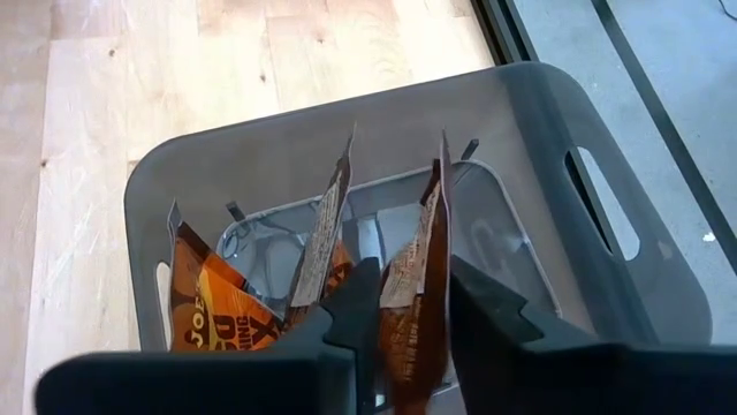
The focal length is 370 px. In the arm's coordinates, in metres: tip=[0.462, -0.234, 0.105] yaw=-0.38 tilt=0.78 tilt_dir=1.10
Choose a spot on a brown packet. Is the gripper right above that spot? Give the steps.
Brown packet: pixel (412, 330)
Spot straight below the gripper: (406, 271)
Gap right in the picture ≈ -0.002 m
Gap up in the picture ≈ -0.018 m
Picture right, in the arm's axes = (cos(yaw), sin(yaw)) = (cos(-0.38), sin(-0.38)) = (0.929, -0.371)
Picture up, in the arm's axes = (-sin(yaw), cos(yaw)) = (0.371, 0.929)
Move = gap right * picture right + gap up * picture up = -0.002 * (0.929, -0.371) + (-0.018) * (0.371, 0.929) = (-0.009, -0.016) m
Target = tip + move = (0.462, -0.234) + (-0.009, -0.016) = (0.453, -0.250) m
Length of the move = sqrt((-0.009)^2 + (-0.016)^2) = 0.018 m
Lined up (within 0.02 m)? 0.018 < 0.02, so yes
